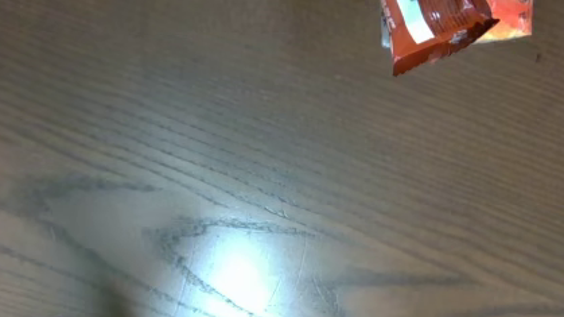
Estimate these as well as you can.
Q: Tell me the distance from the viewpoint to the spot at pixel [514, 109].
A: about 264 millimeters
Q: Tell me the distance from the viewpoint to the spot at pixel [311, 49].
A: about 254 millimeters
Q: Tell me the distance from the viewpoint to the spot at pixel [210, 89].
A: about 258 millimeters
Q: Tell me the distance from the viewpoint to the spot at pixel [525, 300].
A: about 297 millimeters
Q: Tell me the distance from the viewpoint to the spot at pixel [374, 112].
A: about 263 millimeters
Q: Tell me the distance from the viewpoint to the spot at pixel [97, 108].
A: about 260 millimeters
